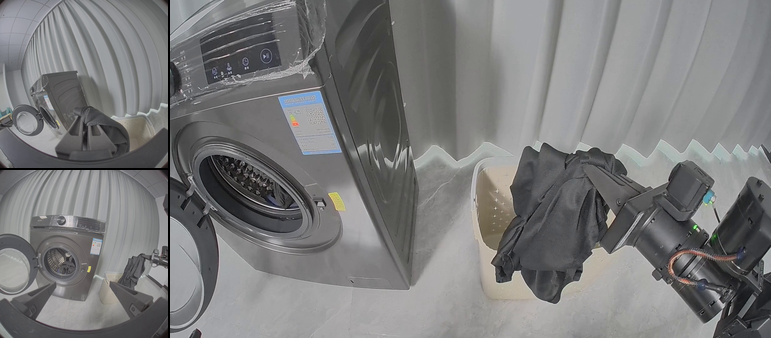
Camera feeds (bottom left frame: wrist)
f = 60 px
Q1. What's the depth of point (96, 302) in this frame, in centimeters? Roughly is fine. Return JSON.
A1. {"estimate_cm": 57}

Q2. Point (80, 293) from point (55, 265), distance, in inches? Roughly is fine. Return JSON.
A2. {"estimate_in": 16}

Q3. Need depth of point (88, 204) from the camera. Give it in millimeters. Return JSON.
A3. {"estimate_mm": 764}

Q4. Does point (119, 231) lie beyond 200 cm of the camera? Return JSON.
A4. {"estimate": false}

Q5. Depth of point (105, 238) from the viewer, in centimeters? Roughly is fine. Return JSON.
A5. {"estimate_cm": 96}

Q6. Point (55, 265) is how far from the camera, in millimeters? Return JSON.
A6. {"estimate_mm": 604}

